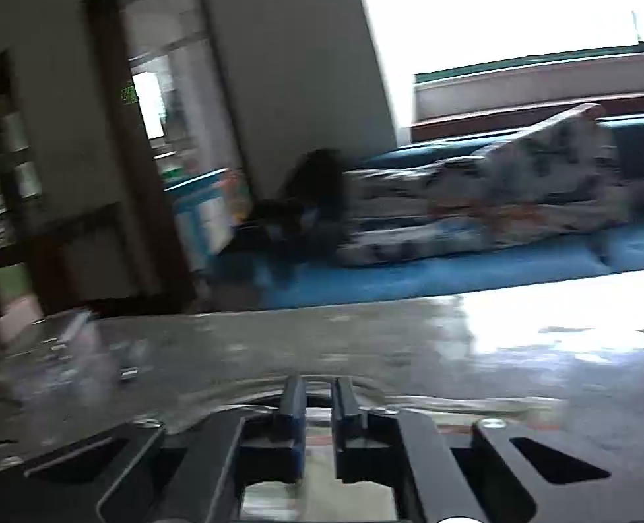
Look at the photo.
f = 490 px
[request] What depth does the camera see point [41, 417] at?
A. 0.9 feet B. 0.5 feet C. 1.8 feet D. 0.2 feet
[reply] C
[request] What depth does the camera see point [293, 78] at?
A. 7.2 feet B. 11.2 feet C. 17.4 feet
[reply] A
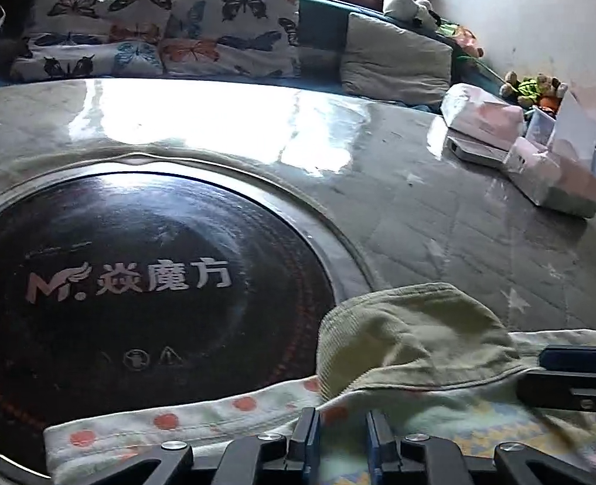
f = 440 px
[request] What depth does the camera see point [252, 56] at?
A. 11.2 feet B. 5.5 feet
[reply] B
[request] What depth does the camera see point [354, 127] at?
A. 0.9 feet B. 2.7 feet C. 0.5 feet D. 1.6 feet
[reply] D
